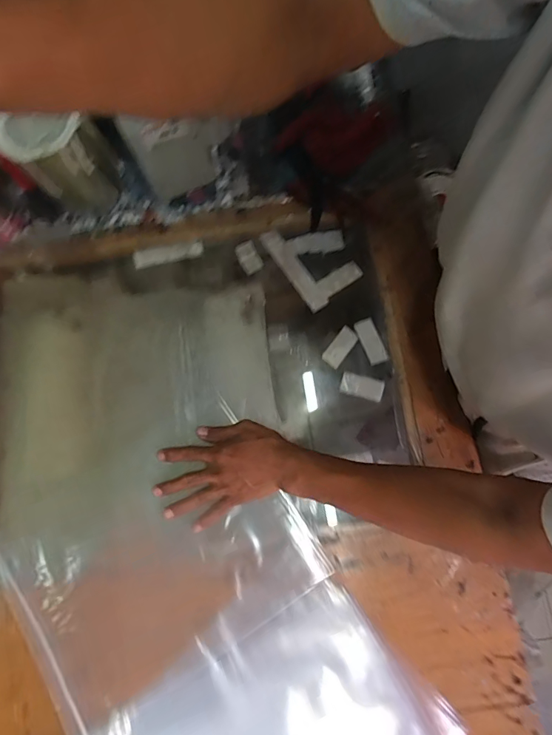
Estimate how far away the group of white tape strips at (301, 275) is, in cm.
63.4
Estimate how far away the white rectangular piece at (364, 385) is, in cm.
58.7
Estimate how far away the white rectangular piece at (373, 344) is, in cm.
60.0
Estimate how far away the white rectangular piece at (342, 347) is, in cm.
60.0
